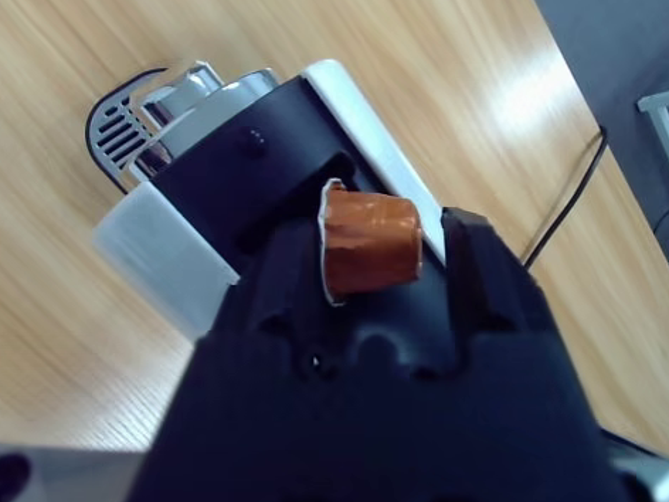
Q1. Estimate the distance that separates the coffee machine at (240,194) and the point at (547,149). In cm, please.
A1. 40.0 centimeters

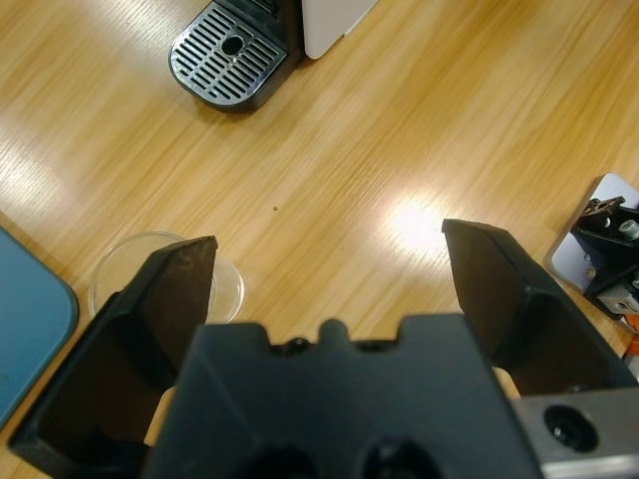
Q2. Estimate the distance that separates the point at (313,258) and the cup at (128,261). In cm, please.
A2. 15.6 centimeters

